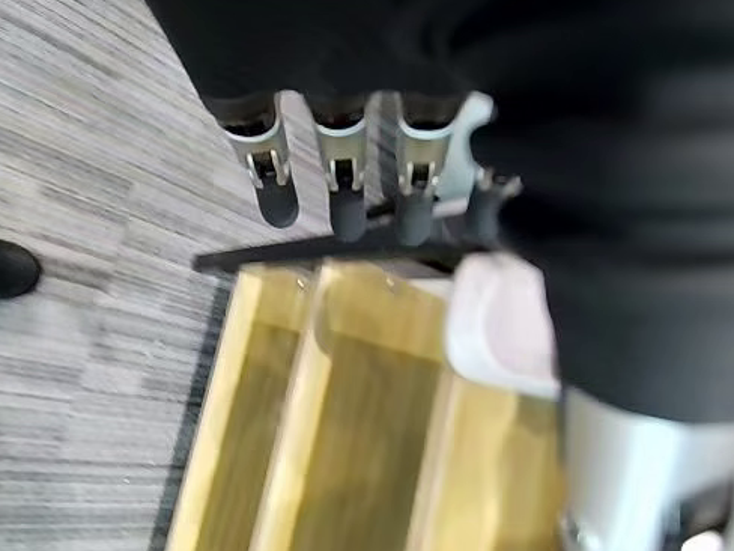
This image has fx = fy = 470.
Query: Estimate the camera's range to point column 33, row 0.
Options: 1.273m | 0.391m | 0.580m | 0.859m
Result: 0.580m
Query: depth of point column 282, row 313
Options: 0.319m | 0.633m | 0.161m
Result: 0.633m
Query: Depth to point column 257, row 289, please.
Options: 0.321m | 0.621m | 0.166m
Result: 0.621m
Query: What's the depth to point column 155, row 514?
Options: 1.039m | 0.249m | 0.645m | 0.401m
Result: 0.645m
